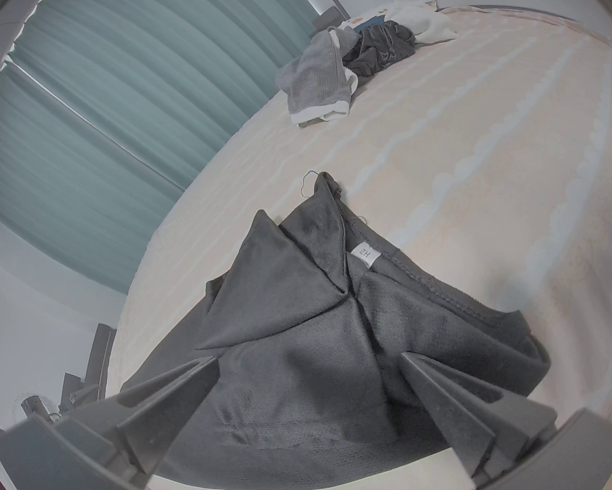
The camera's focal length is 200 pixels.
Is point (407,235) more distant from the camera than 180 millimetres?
nope
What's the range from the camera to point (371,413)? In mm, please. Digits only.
69
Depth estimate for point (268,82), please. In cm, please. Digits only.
119.1
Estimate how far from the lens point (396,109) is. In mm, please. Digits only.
205
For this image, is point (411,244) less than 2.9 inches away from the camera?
nope
